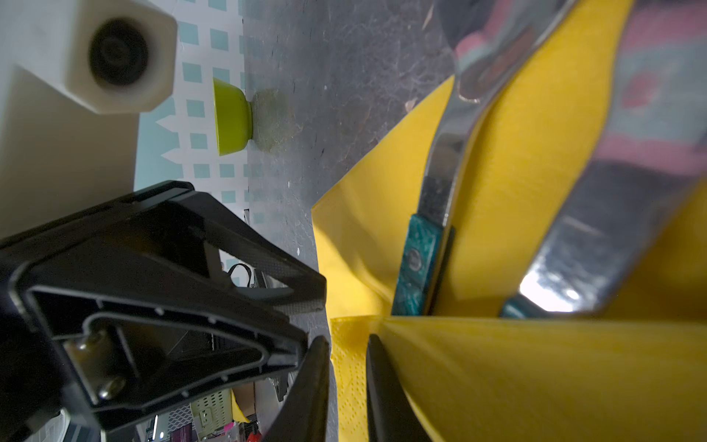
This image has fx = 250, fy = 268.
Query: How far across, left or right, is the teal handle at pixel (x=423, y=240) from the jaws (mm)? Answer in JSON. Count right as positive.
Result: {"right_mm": 23}
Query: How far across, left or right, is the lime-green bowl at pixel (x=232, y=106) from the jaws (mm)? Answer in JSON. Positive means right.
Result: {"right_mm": -169}
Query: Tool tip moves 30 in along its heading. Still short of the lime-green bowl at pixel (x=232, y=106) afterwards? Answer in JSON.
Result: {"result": false}
